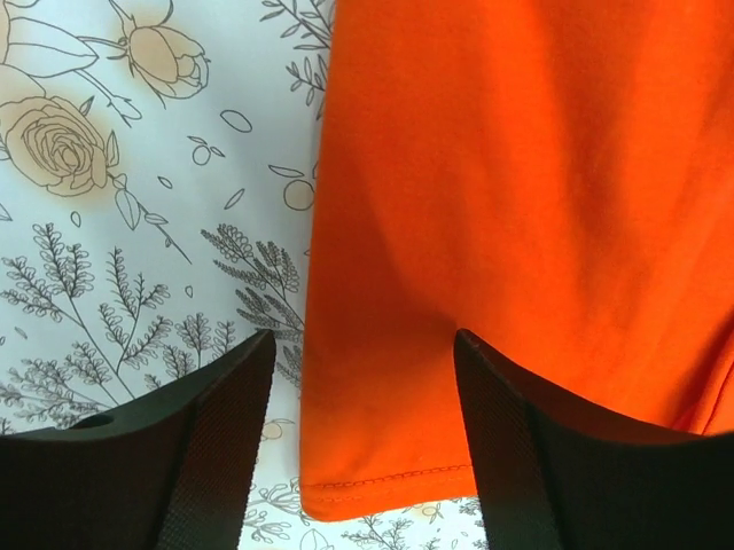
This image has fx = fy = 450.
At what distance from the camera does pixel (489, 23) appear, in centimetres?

10.6cm.

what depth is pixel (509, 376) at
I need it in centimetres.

10.1cm.

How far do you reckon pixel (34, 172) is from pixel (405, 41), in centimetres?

10.4cm.

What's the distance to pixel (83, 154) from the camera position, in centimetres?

11.9cm.

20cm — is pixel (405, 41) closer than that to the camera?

Yes.

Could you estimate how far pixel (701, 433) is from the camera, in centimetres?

17.6cm.

